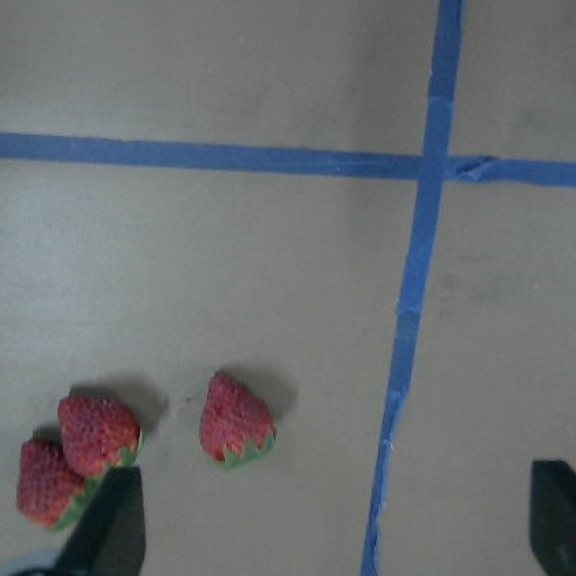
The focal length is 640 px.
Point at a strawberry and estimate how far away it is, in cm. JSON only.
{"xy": [237, 431], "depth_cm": 25.7}
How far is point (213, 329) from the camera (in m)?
0.271
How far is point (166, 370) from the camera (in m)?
0.277
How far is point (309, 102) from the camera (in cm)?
23.9
